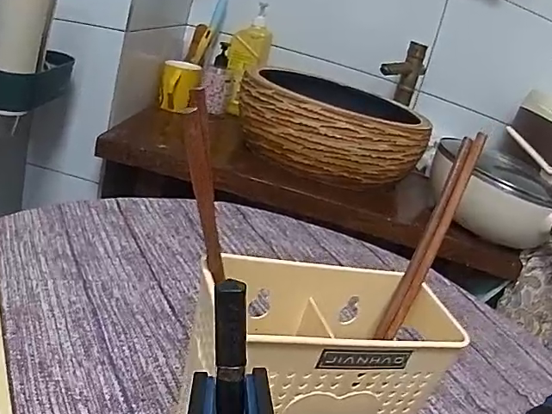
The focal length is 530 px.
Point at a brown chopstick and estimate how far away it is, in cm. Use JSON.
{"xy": [468, 151], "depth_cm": 31.2}
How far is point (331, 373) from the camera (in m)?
0.249
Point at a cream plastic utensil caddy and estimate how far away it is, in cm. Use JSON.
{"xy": [358, 388], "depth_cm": 26.1}
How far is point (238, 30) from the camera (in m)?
1.195
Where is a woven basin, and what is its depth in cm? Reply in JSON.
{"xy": [330, 132], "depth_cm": 84.4}
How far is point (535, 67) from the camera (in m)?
1.094
